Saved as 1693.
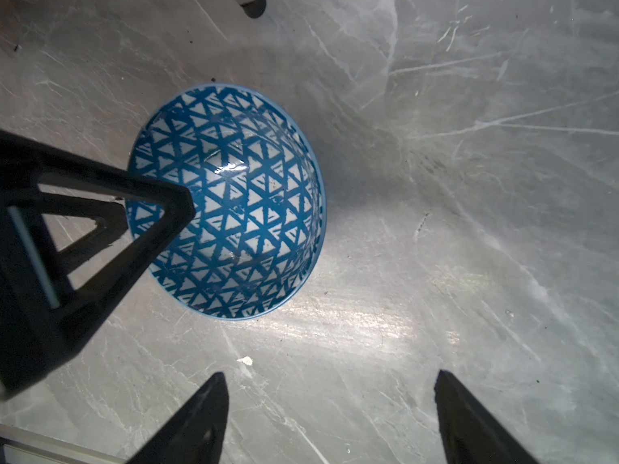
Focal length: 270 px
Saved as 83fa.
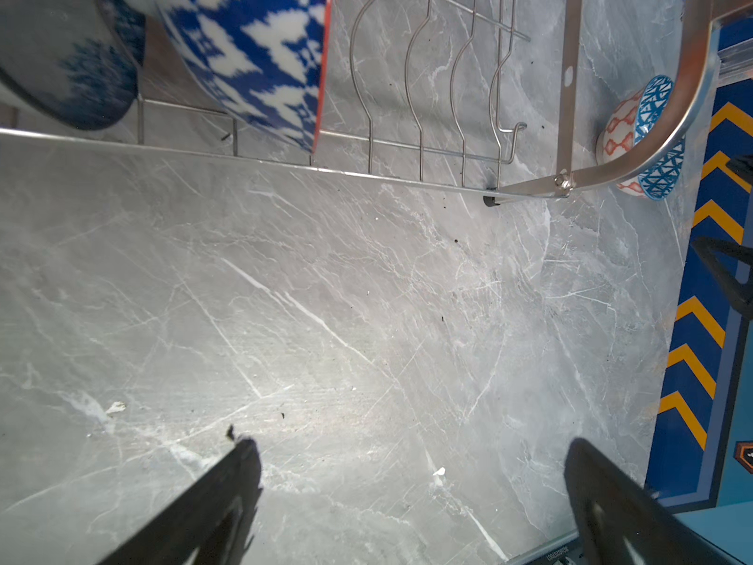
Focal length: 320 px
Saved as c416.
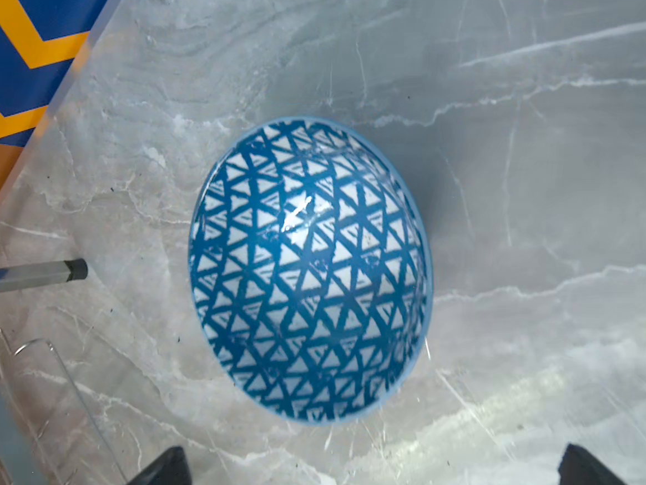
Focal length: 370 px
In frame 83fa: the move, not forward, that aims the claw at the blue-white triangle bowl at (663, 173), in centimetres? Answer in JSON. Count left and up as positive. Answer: {"left_cm": -29.4, "up_cm": 2.3}
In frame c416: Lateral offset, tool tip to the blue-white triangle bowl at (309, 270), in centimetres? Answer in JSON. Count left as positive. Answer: {"left_cm": 3.3}
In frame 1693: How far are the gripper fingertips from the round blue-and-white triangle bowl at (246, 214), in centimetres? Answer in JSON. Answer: {"answer_cm": 12.7}
